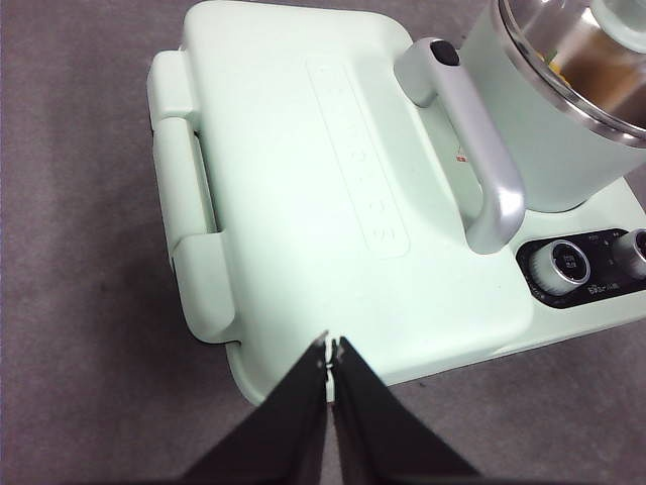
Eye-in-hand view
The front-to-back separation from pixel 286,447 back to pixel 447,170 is 21.0 centimeters.
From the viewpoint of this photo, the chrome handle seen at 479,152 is 25.5 centimeters away.
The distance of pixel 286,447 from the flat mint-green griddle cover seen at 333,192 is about 19.1 centimeters.
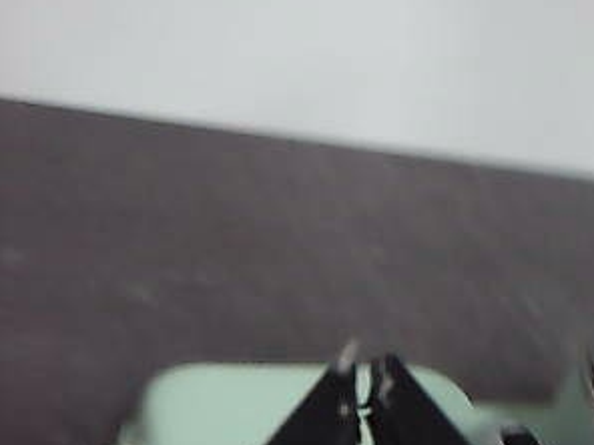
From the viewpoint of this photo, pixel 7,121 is 69.7 centimeters away.
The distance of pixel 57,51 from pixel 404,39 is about 28.9 centimeters.
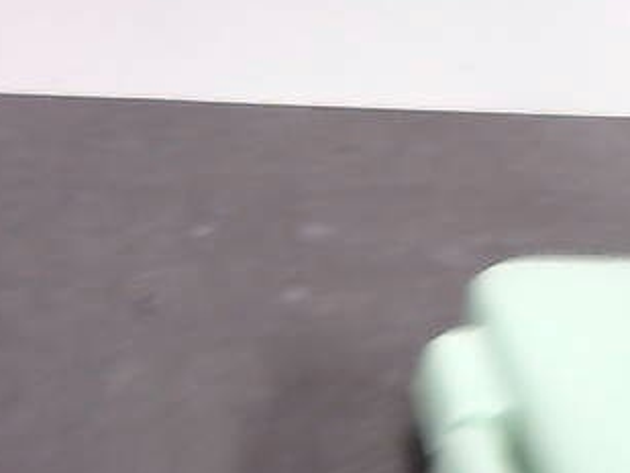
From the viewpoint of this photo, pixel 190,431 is 39.8 centimeters away.
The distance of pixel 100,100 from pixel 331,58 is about 16.8 centimeters.
